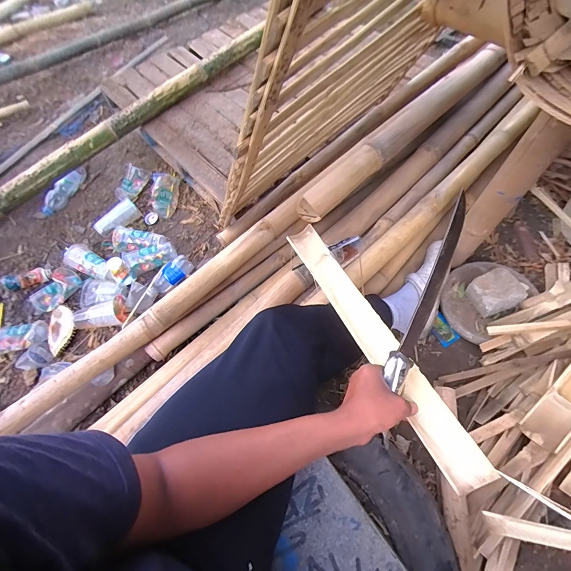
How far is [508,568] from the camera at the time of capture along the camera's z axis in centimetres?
64.4

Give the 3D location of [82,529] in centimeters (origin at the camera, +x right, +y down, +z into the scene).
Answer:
(-15.7, 18.9, 24.6)

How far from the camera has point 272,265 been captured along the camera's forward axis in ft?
3.00

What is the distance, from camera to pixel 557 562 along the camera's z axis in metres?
0.65

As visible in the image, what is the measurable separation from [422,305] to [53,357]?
3.120ft

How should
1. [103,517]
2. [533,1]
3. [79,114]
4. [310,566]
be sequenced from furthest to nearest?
[79,114], [310,566], [533,1], [103,517]

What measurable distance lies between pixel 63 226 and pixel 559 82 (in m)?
1.30

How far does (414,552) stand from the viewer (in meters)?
0.53

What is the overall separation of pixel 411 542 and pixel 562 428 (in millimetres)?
413

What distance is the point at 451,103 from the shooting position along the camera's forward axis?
0.95 m

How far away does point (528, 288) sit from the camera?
33.22 inches

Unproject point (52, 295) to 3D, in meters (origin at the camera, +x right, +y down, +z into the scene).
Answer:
(-0.713, 0.030, 0.968)

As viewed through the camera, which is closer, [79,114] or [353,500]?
[353,500]

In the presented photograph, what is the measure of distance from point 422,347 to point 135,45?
6.750 feet

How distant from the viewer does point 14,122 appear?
124.2 centimetres

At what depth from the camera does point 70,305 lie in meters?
0.96

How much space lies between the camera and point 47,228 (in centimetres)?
111.9

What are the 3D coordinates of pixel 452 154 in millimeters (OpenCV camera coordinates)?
(518, -406, 982)

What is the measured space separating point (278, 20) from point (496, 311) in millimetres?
852

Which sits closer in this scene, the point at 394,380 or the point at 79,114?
the point at 394,380

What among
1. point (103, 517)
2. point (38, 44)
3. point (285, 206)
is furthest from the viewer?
point (38, 44)

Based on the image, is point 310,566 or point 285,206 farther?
point 285,206

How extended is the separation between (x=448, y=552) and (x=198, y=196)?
1191 mm
